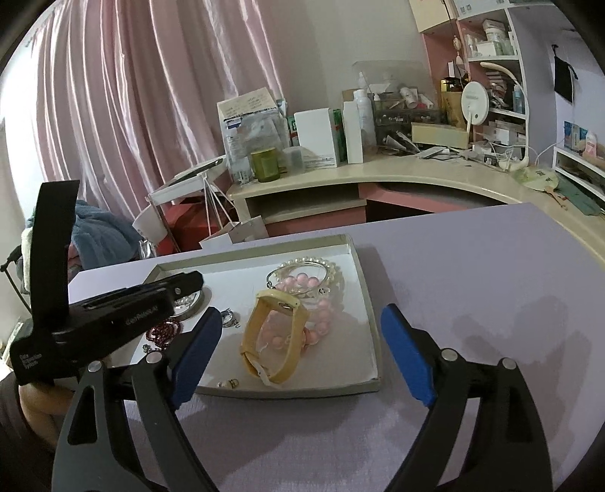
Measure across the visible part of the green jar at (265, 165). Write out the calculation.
Actual size ≈ 7.8 cm
Edge pixels: (252, 168), (278, 163)
Apparent size = √((278 - 252)² + (168 - 163)²) = 26 px
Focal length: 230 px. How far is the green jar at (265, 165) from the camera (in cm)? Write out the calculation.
Distance from the camera = focal length × actual size / apparent size = 230 × 7.8 / 26 = 69.0 cm
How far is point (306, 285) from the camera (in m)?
0.244
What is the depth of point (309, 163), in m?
0.697
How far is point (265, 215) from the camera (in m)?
0.693
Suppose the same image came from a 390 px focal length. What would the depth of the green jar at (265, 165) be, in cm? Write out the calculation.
Distance from the camera = focal length × actual size / apparent size = 390 × 7.8 / 26 = 117.0 cm
